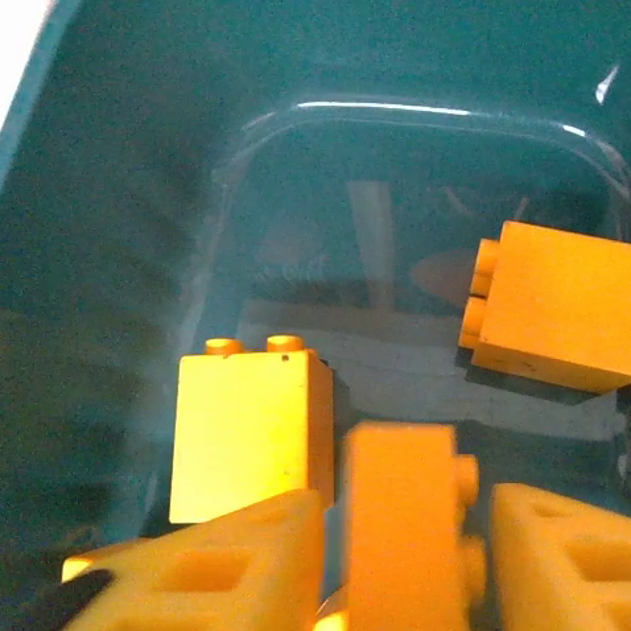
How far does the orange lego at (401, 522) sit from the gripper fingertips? 0.012 m.
